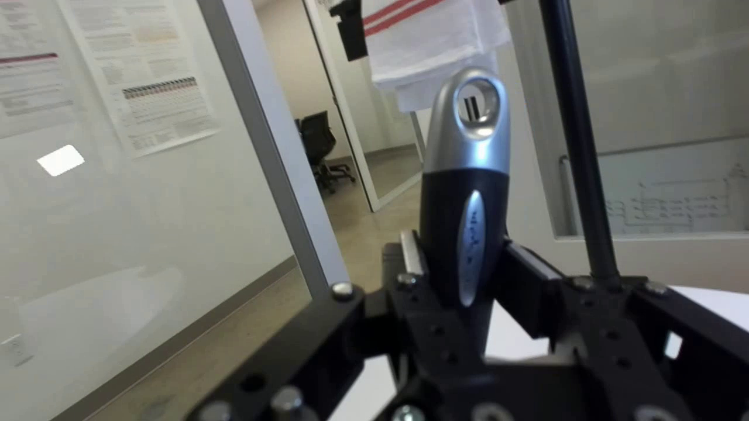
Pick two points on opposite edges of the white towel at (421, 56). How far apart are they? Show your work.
Real size ≈ 15.4 cm
Edge pixels: (369, 56), (495, 56)
Size in the image = 495 - 369 = 126 px
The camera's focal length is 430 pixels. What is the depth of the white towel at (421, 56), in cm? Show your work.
Distance = focal length × real size / size in the image = 430 × 15.4 / 126 = 52.6 cm
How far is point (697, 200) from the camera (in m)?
1.431
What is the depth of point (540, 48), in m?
1.575
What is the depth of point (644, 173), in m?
1.517
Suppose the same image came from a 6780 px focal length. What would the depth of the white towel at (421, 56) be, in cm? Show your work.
Distance = focal length × real size / size in the image = 6780 × 15.4 / 126 = 828.7 cm
